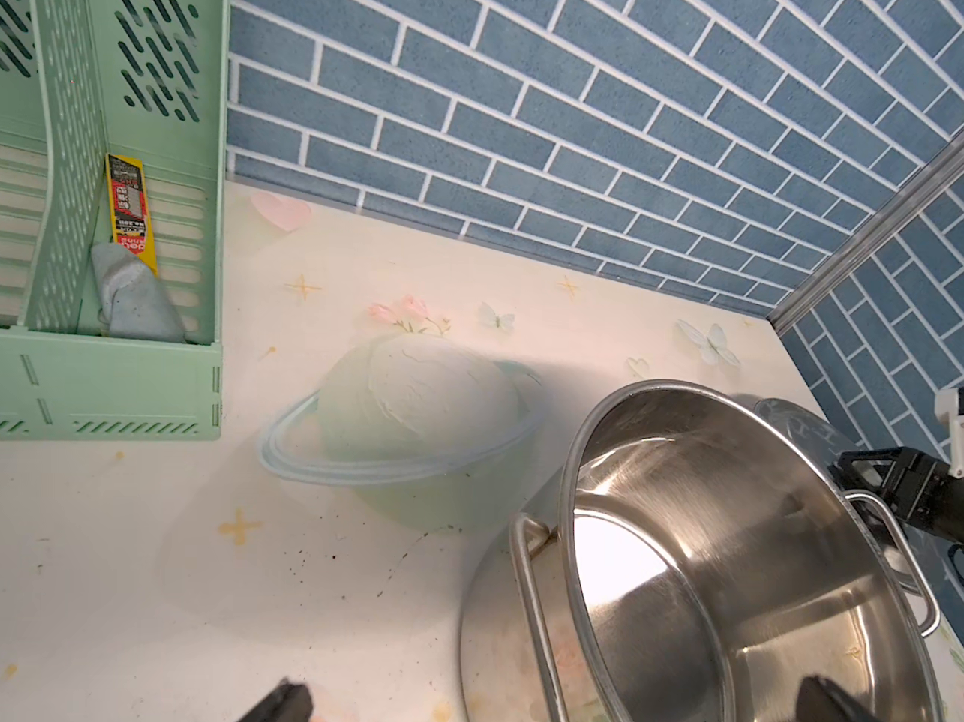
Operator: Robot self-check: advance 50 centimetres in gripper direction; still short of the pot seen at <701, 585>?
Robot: no
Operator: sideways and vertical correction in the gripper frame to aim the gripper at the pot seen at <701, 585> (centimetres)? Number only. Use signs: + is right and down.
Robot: 13.0, 24.4
